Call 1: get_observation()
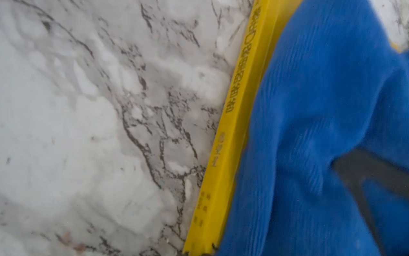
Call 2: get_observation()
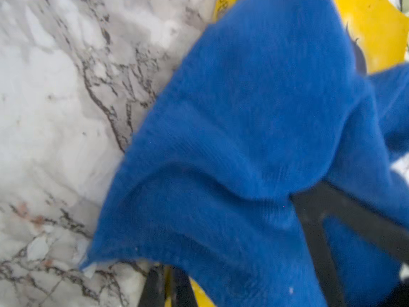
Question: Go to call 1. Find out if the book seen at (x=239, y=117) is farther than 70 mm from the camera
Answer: yes

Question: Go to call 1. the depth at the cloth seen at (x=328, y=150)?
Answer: 98 mm

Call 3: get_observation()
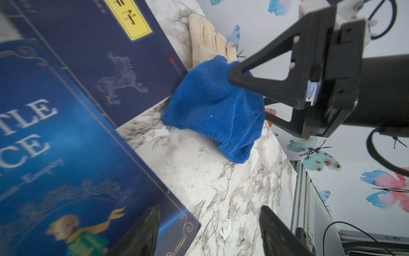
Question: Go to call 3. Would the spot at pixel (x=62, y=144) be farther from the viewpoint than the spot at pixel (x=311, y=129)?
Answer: no

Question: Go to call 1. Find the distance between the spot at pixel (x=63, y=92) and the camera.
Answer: 80 mm

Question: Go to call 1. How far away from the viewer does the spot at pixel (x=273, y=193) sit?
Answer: 95 mm

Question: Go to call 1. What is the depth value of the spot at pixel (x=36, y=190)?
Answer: 74 mm

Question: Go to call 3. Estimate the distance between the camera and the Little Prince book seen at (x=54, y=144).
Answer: 103 mm

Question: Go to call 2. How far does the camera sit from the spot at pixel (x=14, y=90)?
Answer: 69 mm

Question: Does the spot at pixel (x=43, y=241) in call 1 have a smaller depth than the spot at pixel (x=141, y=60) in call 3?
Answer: yes

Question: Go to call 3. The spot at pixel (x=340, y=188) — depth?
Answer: 445 mm

